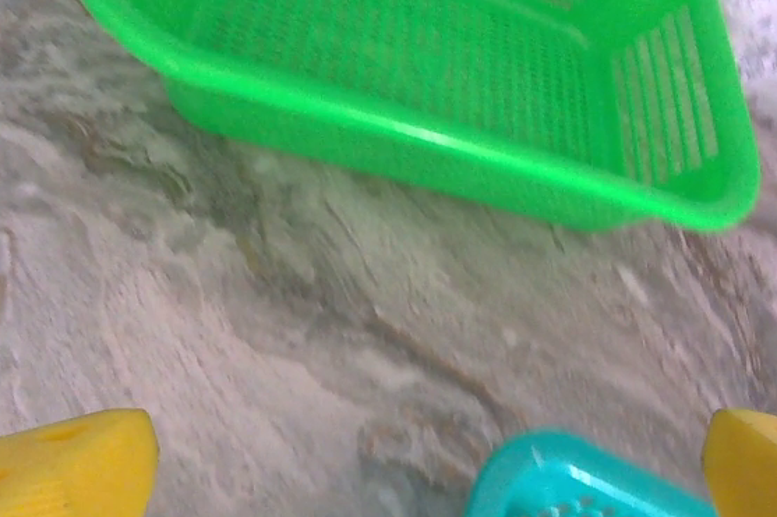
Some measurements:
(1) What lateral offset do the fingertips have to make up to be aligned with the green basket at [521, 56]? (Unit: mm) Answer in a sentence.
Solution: The left-right offset of the green basket at [521, 56] with respect to the end effector is 72 mm to the right.
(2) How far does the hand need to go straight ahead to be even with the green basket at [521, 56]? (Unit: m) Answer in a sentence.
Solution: Along the gripper's pointing direction, the green basket at [521, 56] lies ahead of the fingertips by 0.377 m.
